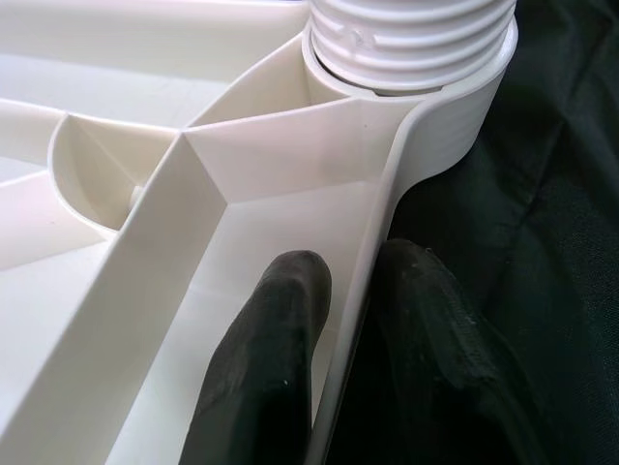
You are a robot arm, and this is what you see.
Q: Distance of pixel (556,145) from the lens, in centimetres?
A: about 12.7 centimetres
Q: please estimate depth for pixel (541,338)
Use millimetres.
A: about 99 millimetres
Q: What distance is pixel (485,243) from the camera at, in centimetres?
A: about 11.7 centimetres
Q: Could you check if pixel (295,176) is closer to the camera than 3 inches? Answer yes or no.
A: no
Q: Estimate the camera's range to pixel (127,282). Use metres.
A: about 0.109 metres
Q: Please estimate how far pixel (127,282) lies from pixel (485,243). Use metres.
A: about 0.104 metres
